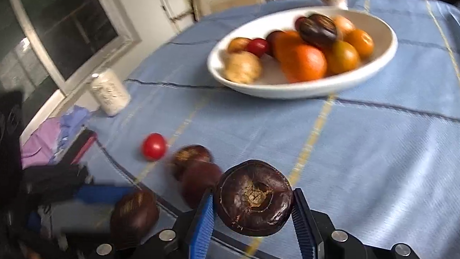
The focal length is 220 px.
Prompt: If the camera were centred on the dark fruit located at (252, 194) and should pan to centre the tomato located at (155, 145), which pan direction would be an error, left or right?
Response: Right.

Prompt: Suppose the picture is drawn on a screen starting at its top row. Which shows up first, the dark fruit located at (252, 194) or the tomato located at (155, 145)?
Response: The tomato.

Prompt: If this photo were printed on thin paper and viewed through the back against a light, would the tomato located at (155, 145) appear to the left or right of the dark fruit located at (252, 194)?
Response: Right.

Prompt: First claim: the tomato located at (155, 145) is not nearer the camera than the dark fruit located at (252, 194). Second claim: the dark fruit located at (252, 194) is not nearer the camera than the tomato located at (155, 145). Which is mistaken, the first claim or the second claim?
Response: The second claim.

